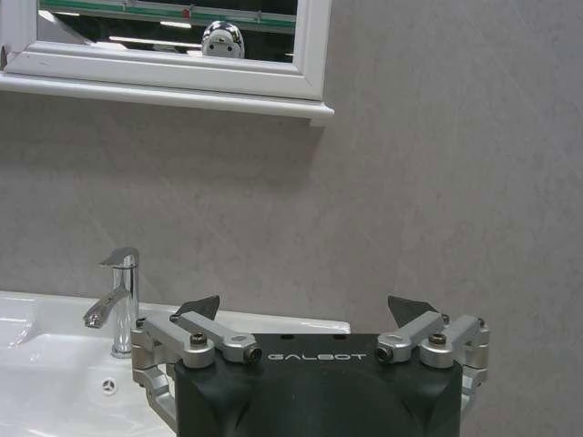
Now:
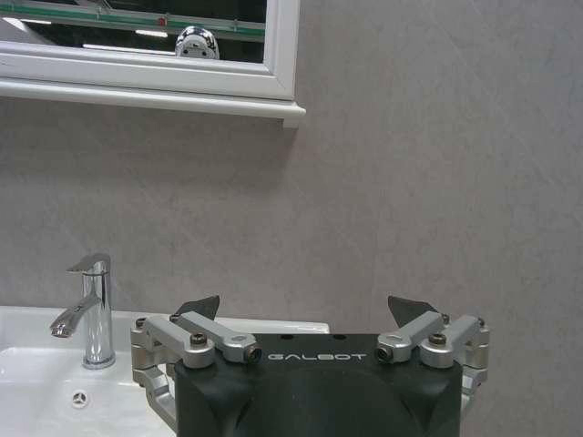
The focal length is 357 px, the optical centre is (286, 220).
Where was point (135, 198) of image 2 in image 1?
[163, 194]
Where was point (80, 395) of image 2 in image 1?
[109, 383]
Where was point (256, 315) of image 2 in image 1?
[278, 311]
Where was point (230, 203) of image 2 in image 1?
[255, 201]
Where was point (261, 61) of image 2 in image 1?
[290, 60]
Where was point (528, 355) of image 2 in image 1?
[554, 362]
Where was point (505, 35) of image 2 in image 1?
[543, 32]
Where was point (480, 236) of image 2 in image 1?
[508, 239]
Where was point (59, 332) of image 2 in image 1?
[92, 323]
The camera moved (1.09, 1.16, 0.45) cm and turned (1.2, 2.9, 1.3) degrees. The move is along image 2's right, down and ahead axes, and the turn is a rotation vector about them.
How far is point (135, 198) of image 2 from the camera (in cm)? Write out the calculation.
Same point in image 1: (163, 194)
Lens distortion: small
Without the rotation = (163, 194) rotated by (-1.2, -2.9, -1.3) degrees = (142, 204)
Parallax in x = 142 − 135 = 7 px, too small to triangulate
Depth ≈ 64.9 cm
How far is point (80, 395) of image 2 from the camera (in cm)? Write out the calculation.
Same point in image 1: (109, 383)
Lens distortion: small
Without the rotation = (109, 383) rotated by (-1.2, -2.9, -1.3) degrees = (88, 401)
Parallax in x = 88 − 80 = 8 px, too small to triangulate
Depth ≈ 55.5 cm
